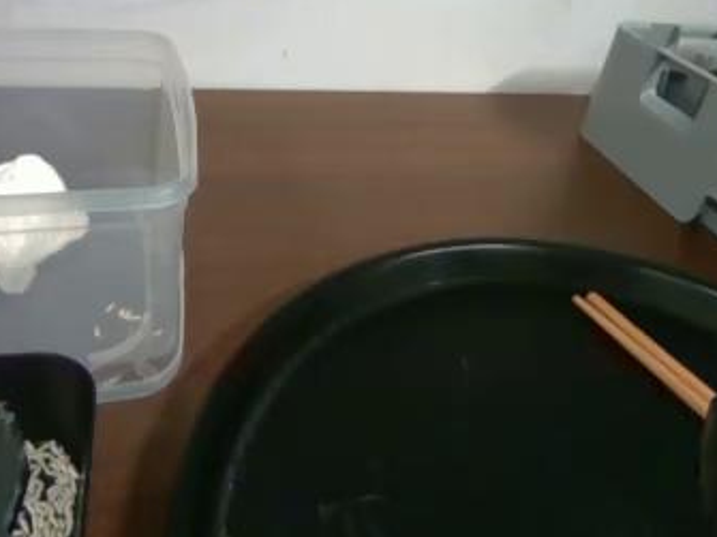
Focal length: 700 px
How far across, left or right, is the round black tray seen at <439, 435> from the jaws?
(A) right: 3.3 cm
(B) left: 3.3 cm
A
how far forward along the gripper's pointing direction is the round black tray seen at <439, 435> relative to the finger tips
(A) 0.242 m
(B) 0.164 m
B
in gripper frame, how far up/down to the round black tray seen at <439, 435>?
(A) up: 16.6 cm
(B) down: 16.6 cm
B
